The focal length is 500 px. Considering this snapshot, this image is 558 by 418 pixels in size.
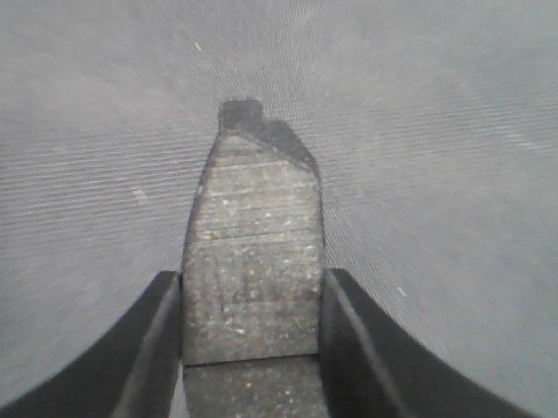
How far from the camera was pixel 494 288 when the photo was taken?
254 millimetres

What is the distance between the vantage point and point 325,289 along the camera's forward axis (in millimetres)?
116

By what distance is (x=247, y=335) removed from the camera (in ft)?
0.382

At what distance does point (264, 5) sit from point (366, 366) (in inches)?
8.49

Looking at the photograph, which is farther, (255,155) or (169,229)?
(169,229)

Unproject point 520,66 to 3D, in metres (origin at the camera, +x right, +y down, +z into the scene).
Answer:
(0.130, -0.078, 0.276)

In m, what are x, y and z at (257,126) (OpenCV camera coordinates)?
(-0.010, -0.039, 0.233)

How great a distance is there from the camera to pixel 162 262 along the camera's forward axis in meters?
0.226

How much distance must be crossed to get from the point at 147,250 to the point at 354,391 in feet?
0.505

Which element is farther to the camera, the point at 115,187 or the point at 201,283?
the point at 115,187

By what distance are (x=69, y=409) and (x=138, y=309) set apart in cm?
3.5

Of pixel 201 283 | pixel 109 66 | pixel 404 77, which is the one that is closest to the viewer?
pixel 201 283

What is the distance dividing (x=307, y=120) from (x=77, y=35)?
11.9cm

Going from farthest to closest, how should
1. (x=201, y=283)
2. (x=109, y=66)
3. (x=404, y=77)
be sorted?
(x=404, y=77), (x=109, y=66), (x=201, y=283)

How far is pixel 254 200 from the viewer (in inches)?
4.61

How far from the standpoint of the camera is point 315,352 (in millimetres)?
118

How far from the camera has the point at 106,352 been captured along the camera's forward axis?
86mm

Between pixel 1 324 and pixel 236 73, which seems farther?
pixel 236 73

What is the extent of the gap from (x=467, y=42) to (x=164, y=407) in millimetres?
248

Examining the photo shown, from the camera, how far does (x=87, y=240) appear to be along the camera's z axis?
0.222m

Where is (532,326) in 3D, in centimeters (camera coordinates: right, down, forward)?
(12.2, 5.6, 25.4)

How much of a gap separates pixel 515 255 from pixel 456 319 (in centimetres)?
4.6

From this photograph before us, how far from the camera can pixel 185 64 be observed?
0.242 metres
